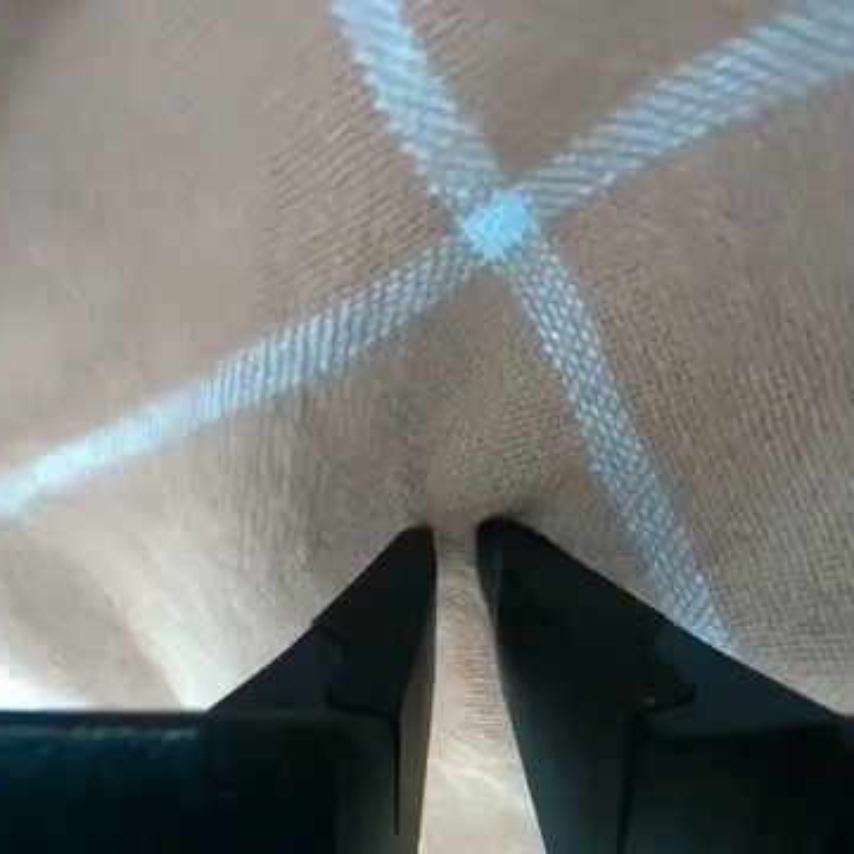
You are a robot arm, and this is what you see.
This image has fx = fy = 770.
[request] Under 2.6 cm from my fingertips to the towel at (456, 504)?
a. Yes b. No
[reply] a. Yes
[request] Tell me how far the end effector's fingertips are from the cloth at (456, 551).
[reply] 3 mm
